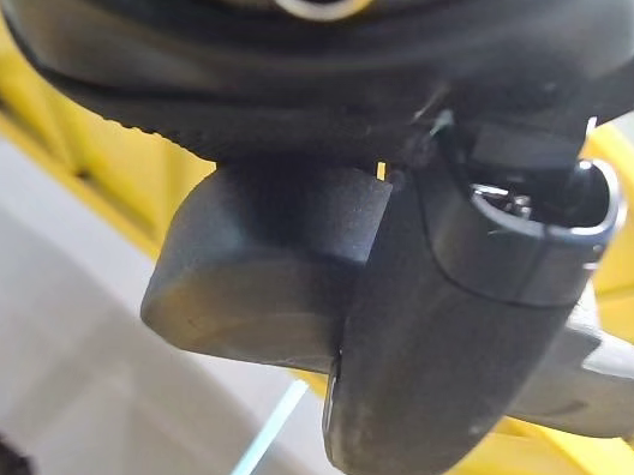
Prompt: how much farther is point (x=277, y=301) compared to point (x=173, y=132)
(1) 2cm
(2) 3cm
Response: (2)

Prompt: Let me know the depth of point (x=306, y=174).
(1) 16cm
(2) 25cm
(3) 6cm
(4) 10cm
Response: (4)

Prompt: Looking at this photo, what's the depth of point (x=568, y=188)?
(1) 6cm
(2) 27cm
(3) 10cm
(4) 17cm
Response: (1)

